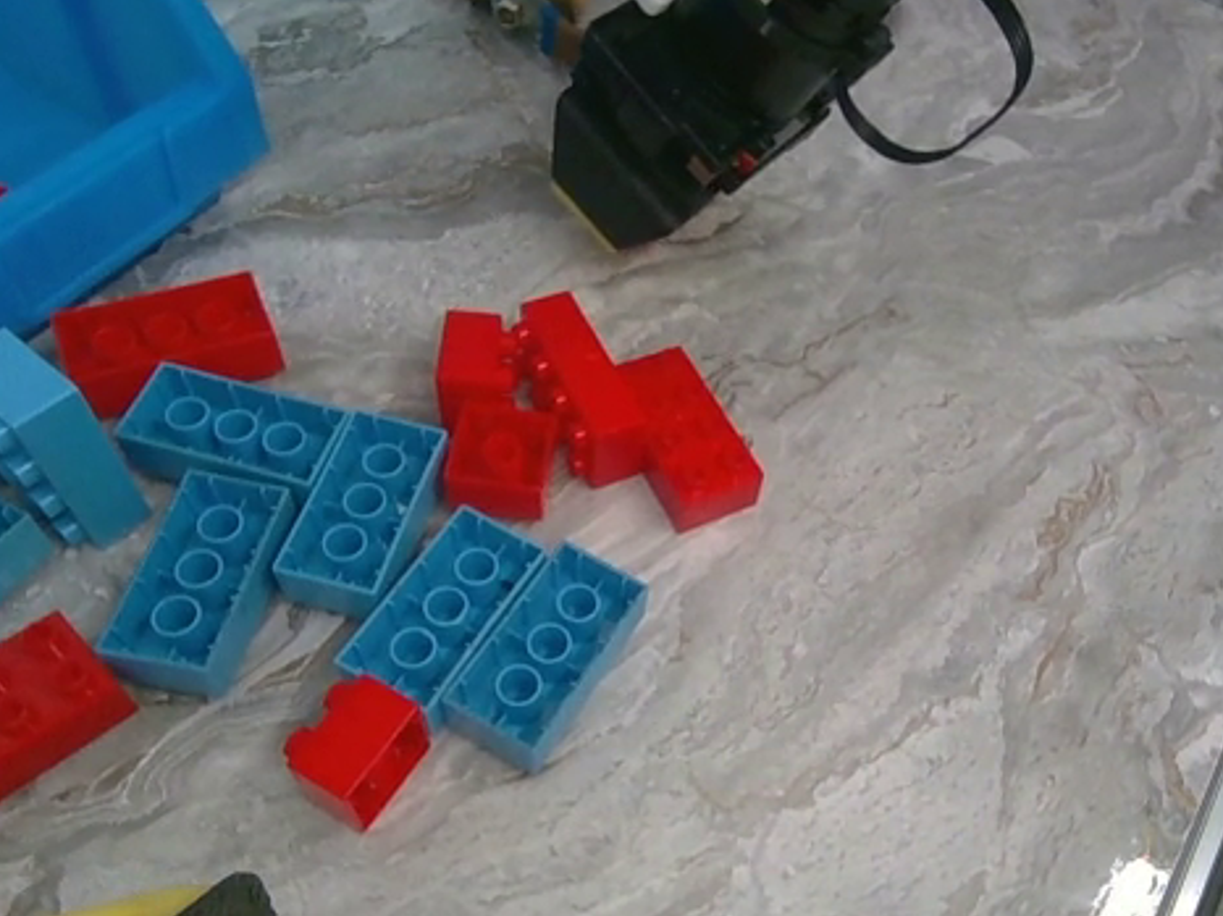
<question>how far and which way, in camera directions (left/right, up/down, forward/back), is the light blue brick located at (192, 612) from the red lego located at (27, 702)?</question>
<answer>Right: 1.2 inches, then up: 0.9 inches, then forward: 1.0 inches</answer>
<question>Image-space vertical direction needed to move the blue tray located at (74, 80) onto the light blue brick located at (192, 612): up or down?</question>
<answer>Down</answer>
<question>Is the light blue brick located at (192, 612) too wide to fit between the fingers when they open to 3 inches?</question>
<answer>Nope</answer>
